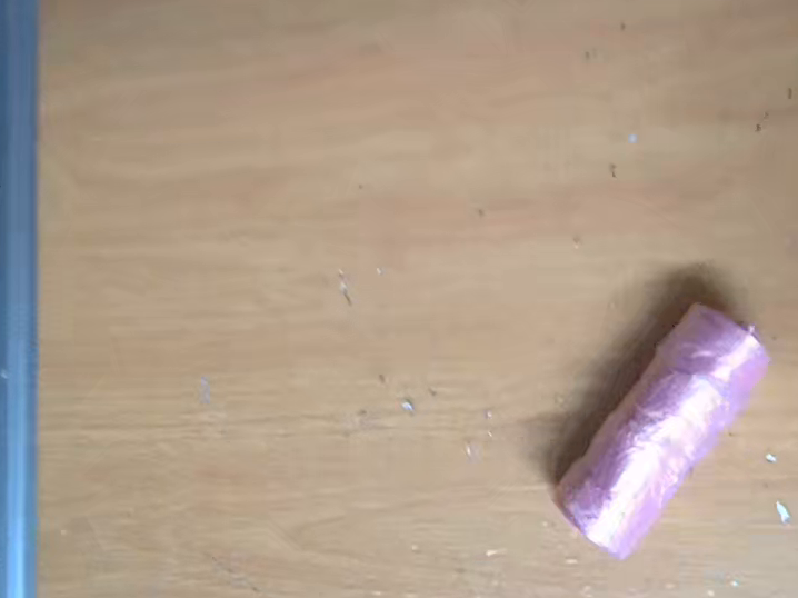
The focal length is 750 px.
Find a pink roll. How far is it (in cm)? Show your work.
Position in the image: (688, 398)
Opposite edges: (584, 536), (738, 326)
Span in the image = √((738 - 584)² + (536 - 326)²) = 260 px
Actual span ≈ 9.6 cm
Distance from the camera = focal length × actual span / span in the image = 750 × 9.6 / 260 = 27.7 cm
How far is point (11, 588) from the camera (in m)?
0.389
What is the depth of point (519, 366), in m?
0.342
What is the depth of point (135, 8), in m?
0.407
